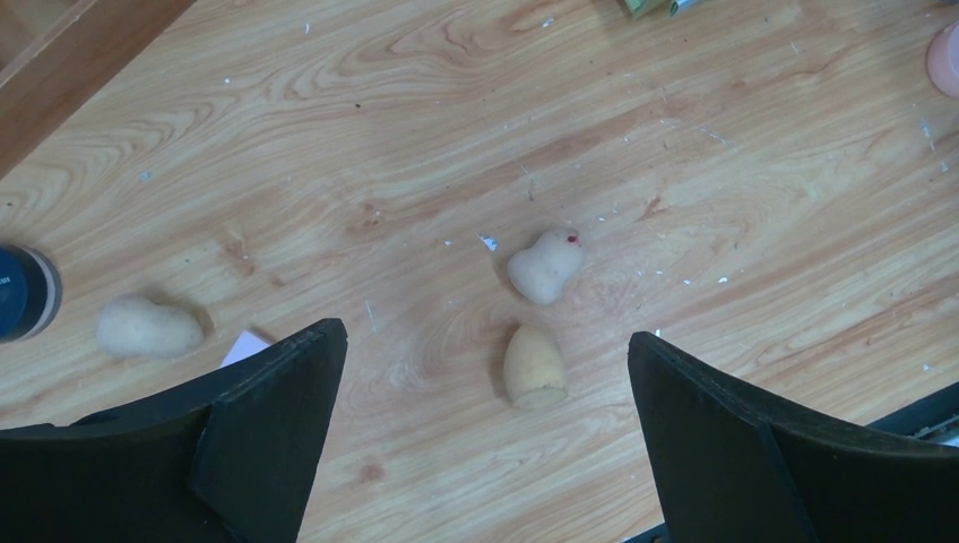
> Scanning the photo from top to bottom, do you reach the egg-shaped sponge located at <534, 364> before the waisted sponge located at <544, 266>?
no
> If you slide a card upward over the picture from the bottom, which of the egg-shaped sponge located at <534, 364> or the waisted sponge located at <544, 266> disappears later?
the waisted sponge
> If a person described the egg-shaped sponge located at <534, 364> as being to the left of the dark round compact here, did they make an error?
yes
> If a divider were set up midway between the waisted sponge located at <544, 266> and the dark round compact, which compartment would the dark round compact end up in, from the camera's view: right or left?
left
